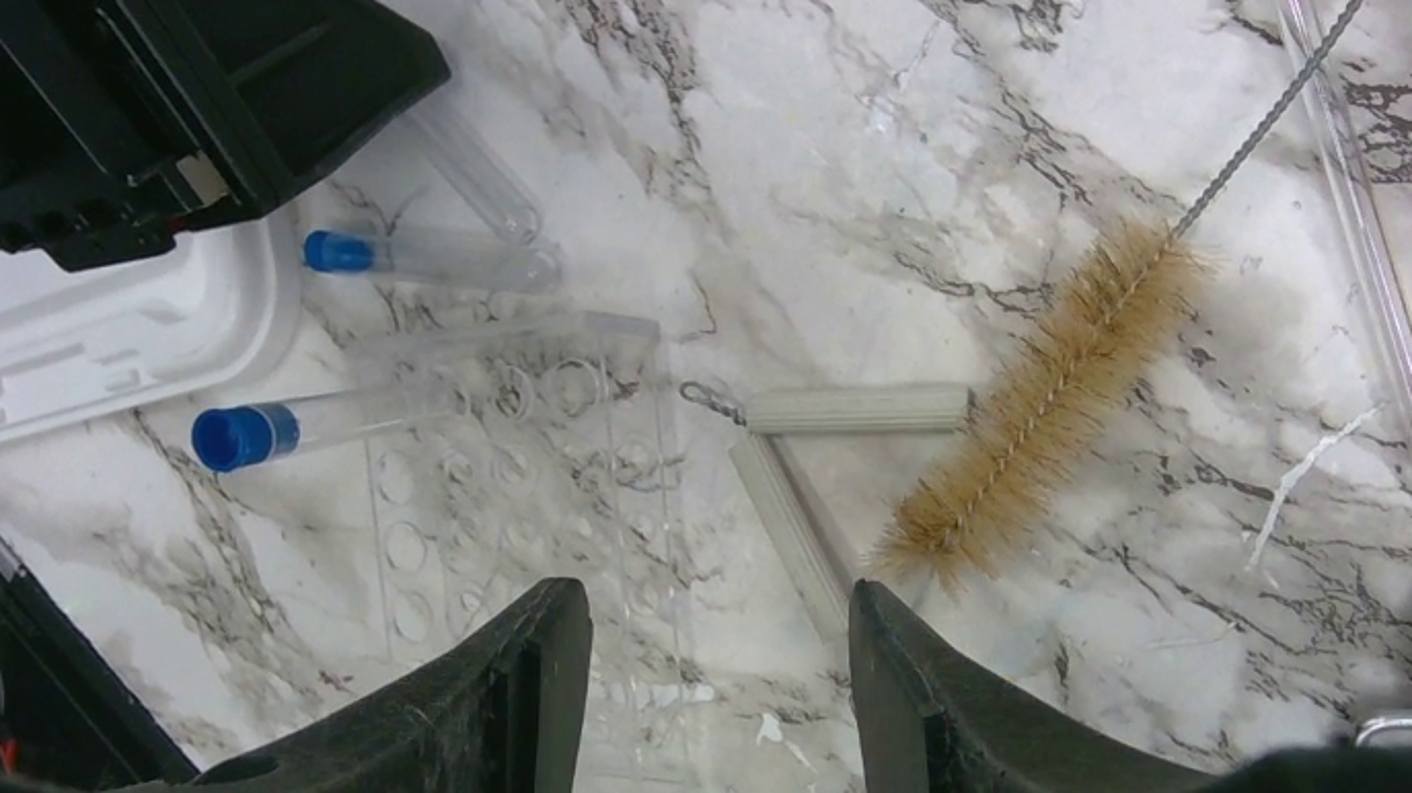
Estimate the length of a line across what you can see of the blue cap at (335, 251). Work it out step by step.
Physical size: about 2.0 cm
Edges: (303, 251), (373, 251)
Size in the image = 373 - 303 = 70 px
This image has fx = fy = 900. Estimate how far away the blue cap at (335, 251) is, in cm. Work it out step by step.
Distance = focal length * physical size / size in the image = 900 * 2.0 / 70 = 25.7 cm
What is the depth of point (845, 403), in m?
0.221
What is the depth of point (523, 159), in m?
0.250
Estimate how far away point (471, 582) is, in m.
0.272
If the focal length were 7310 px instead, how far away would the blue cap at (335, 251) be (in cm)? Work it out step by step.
Distance = focal length * physical size / size in the image = 7310 * 2.0 / 70 = 208.9 cm
